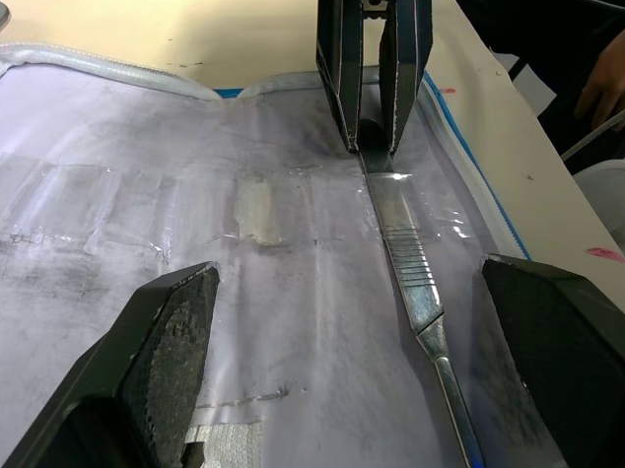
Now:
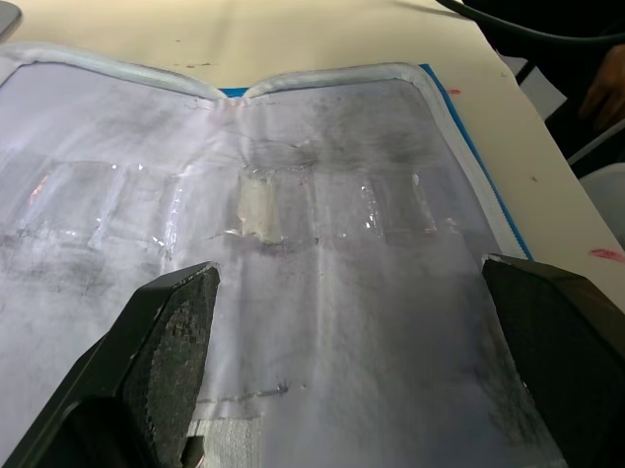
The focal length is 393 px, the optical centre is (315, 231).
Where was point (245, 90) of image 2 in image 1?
[240, 90]
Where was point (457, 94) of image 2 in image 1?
[452, 92]
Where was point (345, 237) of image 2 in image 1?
[343, 239]
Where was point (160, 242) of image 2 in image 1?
[156, 247]
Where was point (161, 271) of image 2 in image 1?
[158, 275]
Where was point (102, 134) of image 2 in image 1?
[95, 137]
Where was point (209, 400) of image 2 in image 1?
[209, 405]
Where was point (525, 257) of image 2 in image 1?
[524, 257]
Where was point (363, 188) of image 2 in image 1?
[360, 191]
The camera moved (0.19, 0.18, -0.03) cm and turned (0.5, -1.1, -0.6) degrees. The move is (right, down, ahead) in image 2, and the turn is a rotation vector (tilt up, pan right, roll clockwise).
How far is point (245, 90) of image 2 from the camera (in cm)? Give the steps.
Match in image 1: (240, 90)
Lens distortion: small
Corrected for the turn = (240, 90) rotated by (-0.5, 1.1, 0.6) degrees = (249, 94)
Shift in x = 249 - 245 = 4 px, too small to triangulate
Estimated depth ≈ 17.0 cm
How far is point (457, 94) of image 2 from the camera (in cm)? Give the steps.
Match in image 1: (452, 92)
Lens distortion: small
Corrected for the turn = (452, 92) rotated by (-0.5, 1.1, 0.6) degrees = (462, 96)
Shift in x = 462 - 457 = 5 px, too small to triangulate
Estimated depth ≈ 16.8 cm
